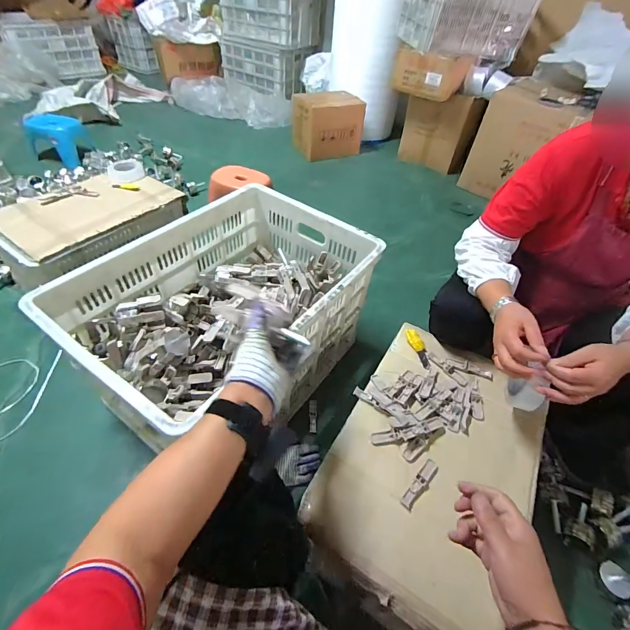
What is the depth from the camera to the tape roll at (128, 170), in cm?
124.4
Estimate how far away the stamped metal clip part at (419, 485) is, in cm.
58.5
